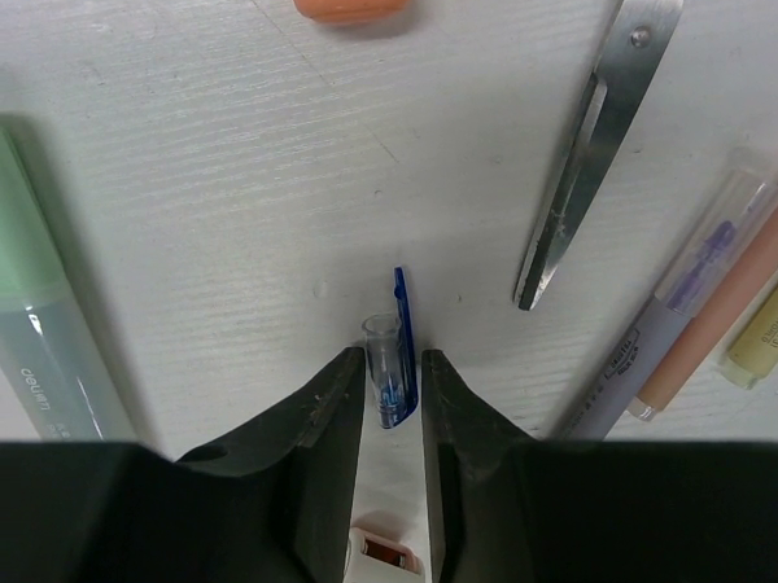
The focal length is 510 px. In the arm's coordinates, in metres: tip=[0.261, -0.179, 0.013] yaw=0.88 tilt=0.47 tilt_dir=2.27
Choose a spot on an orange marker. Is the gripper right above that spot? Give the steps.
Orange marker: at (324, 0)
Going straight down, the gripper lands at: (391, 356)
Error right in the picture ≈ -0.012 m
Error up in the picture ≈ 0.090 m
Picture right, in the arm's axes = (cos(yaw), sin(yaw)) = (cos(0.88), sin(0.88)) = (0.637, 0.771)
Picture up, in the arm's axes = (-sin(yaw), cos(yaw)) = (-0.771, 0.637)
Move = error right · picture right + error up · picture up = -0.012 · (0.637, 0.771) + 0.090 · (-0.771, 0.637) = (-0.077, 0.048) m
New position = tip + move = (0.261, -0.179) + (-0.077, 0.048) = (0.184, -0.131) m
Distance to move = √((-0.077)² + 0.048²) = 0.091 m
Lined up (within 0.02 m)? 0.091 ≥ 0.02, so no
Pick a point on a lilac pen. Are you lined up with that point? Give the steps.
Lilac pen: at (744, 201)
Going straight down, the gripper lands at: (391, 356)
Error right in the picture ≈ 0.090 m
Error up in the picture ≈ 0.048 m
Picture right, in the arm's axes = (cos(yaw), sin(yaw)) = (cos(0.88), sin(0.88)) = (0.637, 0.771)
Picture up, in the arm's axes = (-sin(yaw), cos(yaw)) = (-0.771, 0.637)
Move = error right · picture right + error up · picture up = 0.090 · (0.637, 0.771) + 0.048 · (-0.771, 0.637) = (0.020, 0.100) m
New position = tip + move = (0.261, -0.179) + (0.020, 0.100) = (0.281, -0.079) m
Distance to move = √(0.020² + 0.100²) = 0.102 m
Lined up (within 0.02 m)? 0.102 ≥ 0.02, so no
